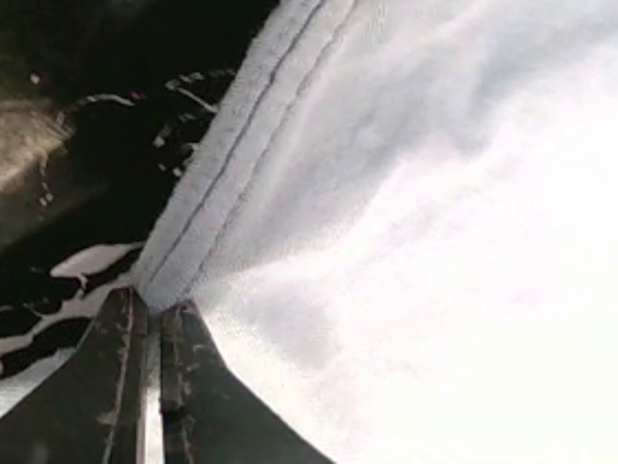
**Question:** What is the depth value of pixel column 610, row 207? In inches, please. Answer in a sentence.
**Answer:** The depth of pixel column 610, row 207 is 6.9 inches.

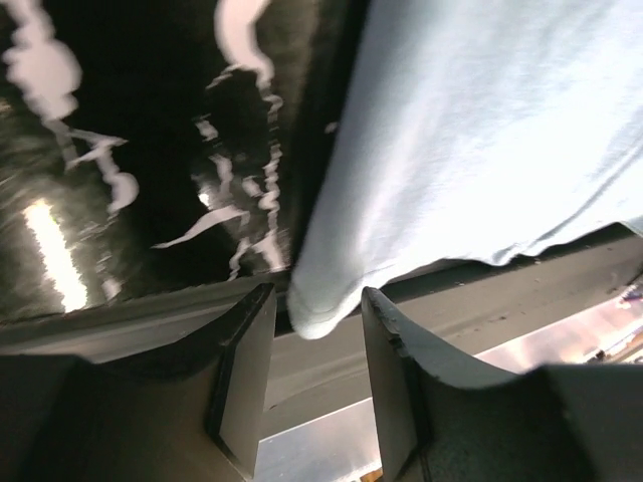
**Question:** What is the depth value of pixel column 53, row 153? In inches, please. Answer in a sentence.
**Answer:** The depth of pixel column 53, row 153 is 2.8 inches.

